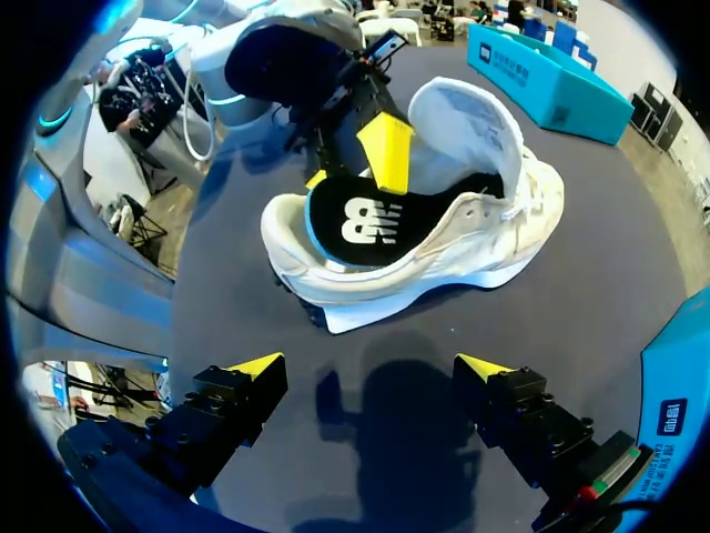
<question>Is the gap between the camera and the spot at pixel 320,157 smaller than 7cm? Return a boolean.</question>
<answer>False</answer>
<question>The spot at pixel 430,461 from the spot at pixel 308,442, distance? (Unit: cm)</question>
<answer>Best guess: 11.2cm.</answer>
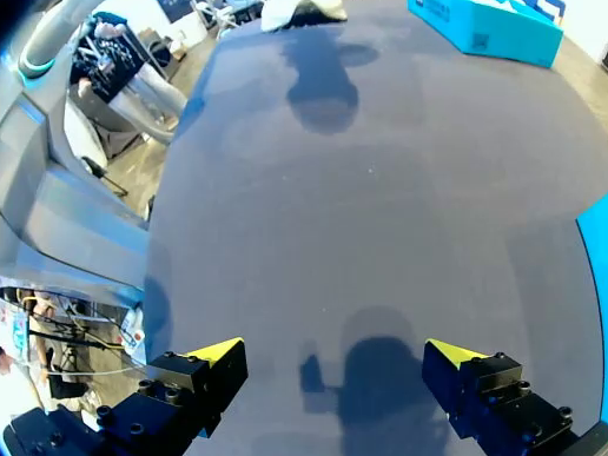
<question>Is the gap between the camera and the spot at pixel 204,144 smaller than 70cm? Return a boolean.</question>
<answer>True</answer>
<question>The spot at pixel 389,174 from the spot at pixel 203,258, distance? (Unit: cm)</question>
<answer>Best guess: 25.9cm.</answer>
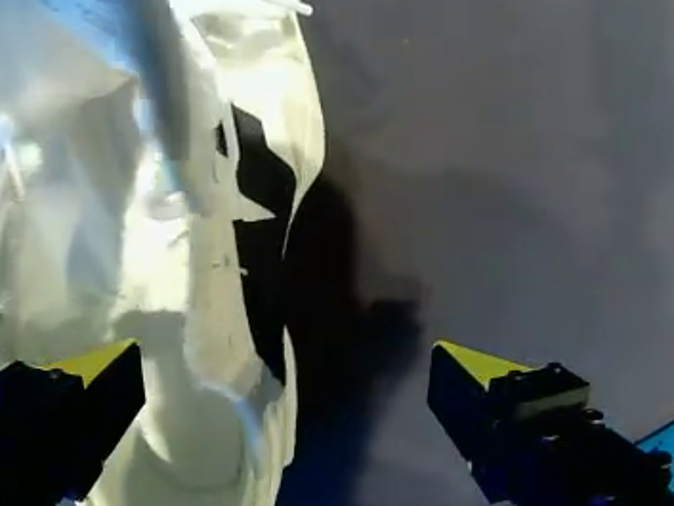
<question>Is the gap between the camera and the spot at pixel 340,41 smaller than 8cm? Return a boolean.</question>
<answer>False</answer>
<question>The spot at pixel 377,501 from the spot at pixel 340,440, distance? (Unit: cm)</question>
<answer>Best guess: 5.7cm.</answer>
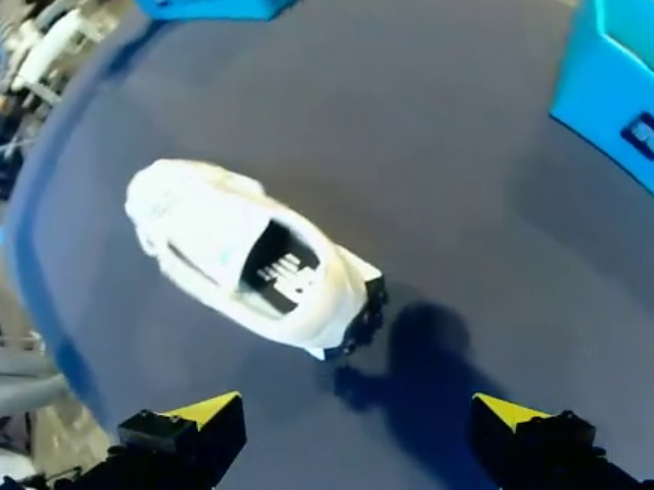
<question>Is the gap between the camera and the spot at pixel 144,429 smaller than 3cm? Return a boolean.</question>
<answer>False</answer>
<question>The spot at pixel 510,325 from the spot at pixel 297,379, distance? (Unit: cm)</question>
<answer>Best guess: 20.5cm.</answer>
